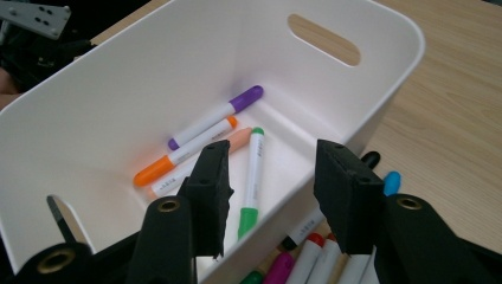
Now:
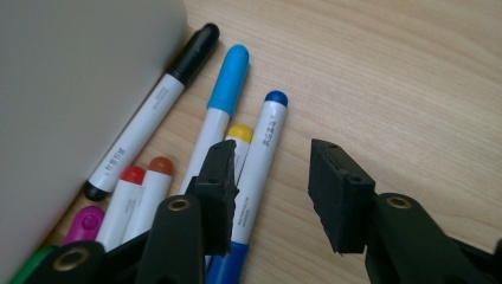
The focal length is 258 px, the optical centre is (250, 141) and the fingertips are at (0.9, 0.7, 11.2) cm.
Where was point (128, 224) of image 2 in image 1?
[312, 272]
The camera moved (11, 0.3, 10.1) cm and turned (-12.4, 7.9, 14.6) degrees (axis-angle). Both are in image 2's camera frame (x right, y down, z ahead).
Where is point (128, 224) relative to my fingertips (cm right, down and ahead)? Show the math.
Match in image 1: (312, 272)
Lens distortion: small
Without the rotation = (312, 272) rotated by (12.4, -7.9, -14.6) degrees = (294, 193)
Shift in x = 294 − 128 = 166 px
Pixels from centre = 294 − 250 = 44 px
Depth = (focal length × move right − pixels from centre × move ahead) ÷ shift = (258 × 11 − 44 × 10.1) ÷ 166 = (2838 − 444.4) ÷ 166 = 2393.6 ÷ 166 = 14.4 cm
Right of the camera = (x − centre x) × depth ÷ focal length = (128 − 250) × 14.4 ÷ 258 = -6.8 cm
Down from the camera = (y − centre y) × depth ÷ focal length = (224 − 141) × 14.4 ÷ 258 = 4.6 cm
Offset = (right, down, depth) − fingertips = (-6.8, 4.6, 14.4) − (0.9, 0.7, 11.2) = (-7.7, 3.9, 3.2) cm
If I closed now, would that point be between the fingertips? no
